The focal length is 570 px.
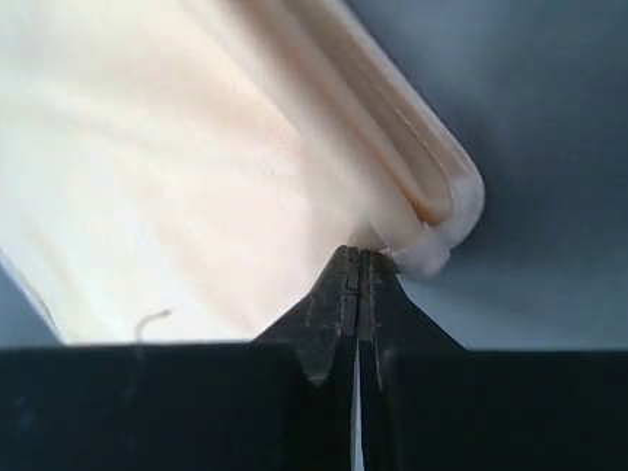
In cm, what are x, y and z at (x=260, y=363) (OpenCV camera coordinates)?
(-0.3, 0.8, 3.7)

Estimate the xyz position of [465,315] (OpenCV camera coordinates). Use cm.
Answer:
(3.9, 2.0, 14.3)

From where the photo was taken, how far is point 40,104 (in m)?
0.21

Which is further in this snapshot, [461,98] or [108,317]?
[108,317]

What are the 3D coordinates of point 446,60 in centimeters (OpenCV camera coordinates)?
(2.7, -3.6, 11.4)

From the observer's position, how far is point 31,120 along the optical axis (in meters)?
0.22

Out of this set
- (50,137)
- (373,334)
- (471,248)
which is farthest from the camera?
(50,137)

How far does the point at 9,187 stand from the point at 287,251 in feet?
0.54

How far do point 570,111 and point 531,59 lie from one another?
1.3 cm

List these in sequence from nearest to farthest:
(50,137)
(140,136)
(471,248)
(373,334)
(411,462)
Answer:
(411,462) → (373,334) → (471,248) → (140,136) → (50,137)

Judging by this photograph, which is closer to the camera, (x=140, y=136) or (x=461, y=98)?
(x=461, y=98)

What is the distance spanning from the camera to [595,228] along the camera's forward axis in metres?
0.11

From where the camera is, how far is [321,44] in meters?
0.13

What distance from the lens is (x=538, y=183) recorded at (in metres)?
0.11

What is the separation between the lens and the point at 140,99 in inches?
6.89

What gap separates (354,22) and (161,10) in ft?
0.19

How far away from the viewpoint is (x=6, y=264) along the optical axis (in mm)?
315

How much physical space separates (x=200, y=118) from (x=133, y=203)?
6.0cm

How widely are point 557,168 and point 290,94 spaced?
6.2 centimetres

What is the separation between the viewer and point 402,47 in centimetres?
11.8

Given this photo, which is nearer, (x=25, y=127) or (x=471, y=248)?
(x=471, y=248)

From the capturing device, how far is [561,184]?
111 millimetres

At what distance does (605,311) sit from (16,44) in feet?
0.67
